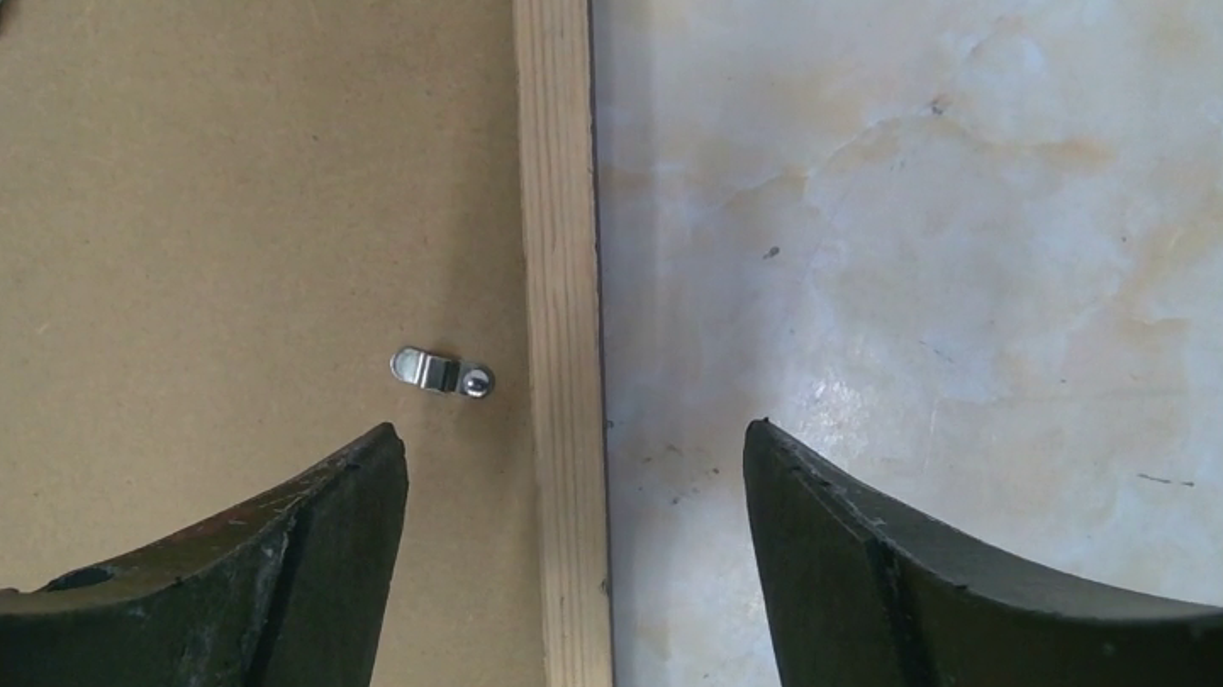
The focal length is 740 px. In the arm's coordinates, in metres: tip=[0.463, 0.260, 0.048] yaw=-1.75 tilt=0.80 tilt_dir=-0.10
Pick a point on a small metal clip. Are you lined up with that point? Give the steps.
Small metal clip: pixel (452, 375)
Going straight down, the gripper lands at: (579, 427)
Error right in the image ≈ -0.028 m
Error up in the image ≈ 0.010 m
Image right, in the arm's axes = (cos(yaw), sin(yaw)) = (cos(-1.75), sin(-1.75)) = (-0.178, -0.984)
Image up, in the arm's axes = (-sin(yaw), cos(yaw)) = (0.984, -0.178)
Move = error right * image right + error up * image up = -0.028 * (-0.178, -0.984) + 0.010 * (0.984, -0.178) = (0.015, 0.026) m
Goal = tip + move = (0.463, 0.260) + (0.015, 0.026) = (0.478, 0.286) m
Distance to move = sqrt(0.015^2 + 0.026^2) = 0.030 m
Lined up (within 0.02 m)? 0.030 >= 0.02, so no
